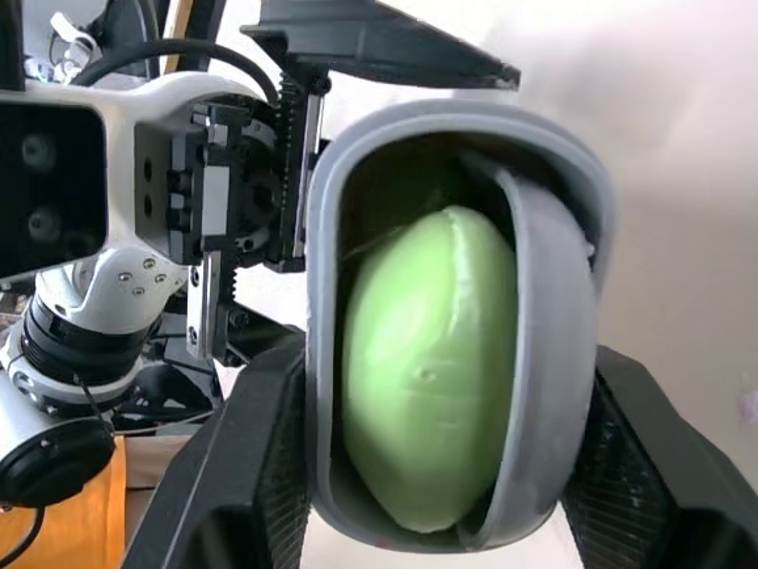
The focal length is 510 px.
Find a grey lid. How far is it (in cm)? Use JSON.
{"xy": [546, 367], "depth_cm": 5.9}
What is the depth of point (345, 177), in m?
0.065
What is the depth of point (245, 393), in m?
0.069
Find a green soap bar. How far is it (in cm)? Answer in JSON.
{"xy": [428, 382], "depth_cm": 6.1}
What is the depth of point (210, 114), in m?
0.140
